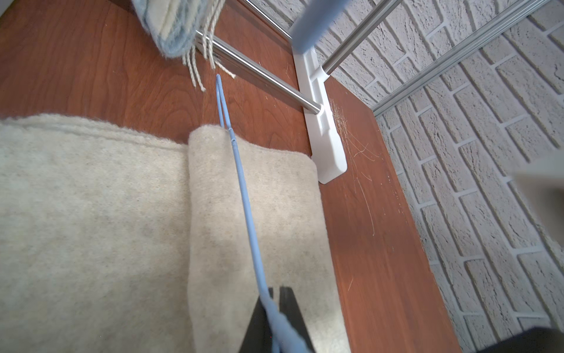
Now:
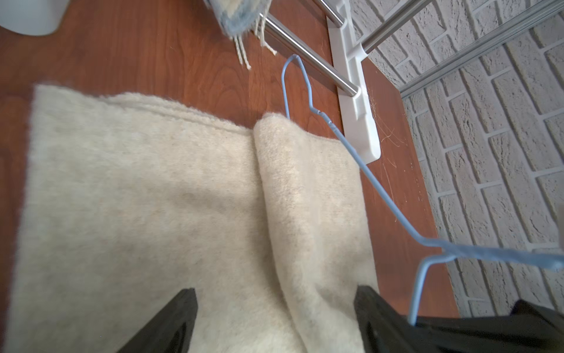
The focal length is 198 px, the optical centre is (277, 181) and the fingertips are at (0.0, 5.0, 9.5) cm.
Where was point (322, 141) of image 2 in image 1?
[269, 152]
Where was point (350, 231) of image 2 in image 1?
[298, 245]
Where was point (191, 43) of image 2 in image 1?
[138, 67]
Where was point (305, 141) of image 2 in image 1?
[246, 152]
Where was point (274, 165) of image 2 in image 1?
[198, 174]
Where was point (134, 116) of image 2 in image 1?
[39, 136]
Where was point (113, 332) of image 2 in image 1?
out of view
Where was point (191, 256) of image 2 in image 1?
[98, 288]
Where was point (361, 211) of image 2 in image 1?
[315, 224]
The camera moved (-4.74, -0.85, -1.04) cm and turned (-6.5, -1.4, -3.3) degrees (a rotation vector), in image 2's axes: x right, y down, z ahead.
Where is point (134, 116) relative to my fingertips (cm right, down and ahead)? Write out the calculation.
Same point in image 1: (39, 136)
Lens distortion: small
Without the rotation = (39, 136) rotated by (6.5, 1.4, 3.3) degrees = (46, 100)
Parallax in x = 46 - 134 = -88 px
Pixels from centre = 46 - 277 = -231 px
Depth = (focal length * move right - pixels from centre * move ahead) / parallax = (198 * (-4.74) - (-231) * (-1.04)) / (-88) = (-938.52 - 240.24) / (-88) = -1178.76 / (-88) = 13.4 cm
Right of the camera ~ -9.7 cm
Down from the camera ~ -4.2 cm
From the fingertips = (right, down, depth) - fingertips = (-9.7, -4.2, 13.4) - (0.0, 5.0, 9.5) = (-9.7, -9.2, 3.9) cm
Would closing now pinch that exact spot? no
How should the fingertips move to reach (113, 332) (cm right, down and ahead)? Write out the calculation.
Same point in image 1: out of view, so can't triangulate
Depth by eye ~ 10.4 cm
Right of the camera ~ -8.6 cm
Down from the camera ~ 7.4 cm
From the fingertips = (right, down, depth) - fingertips = (-8.6, 7.4, 10.4) - (0.0, 5.0, 9.5) = (-8.6, 2.4, 0.9) cm
Would closing now pinch that exact spot? no
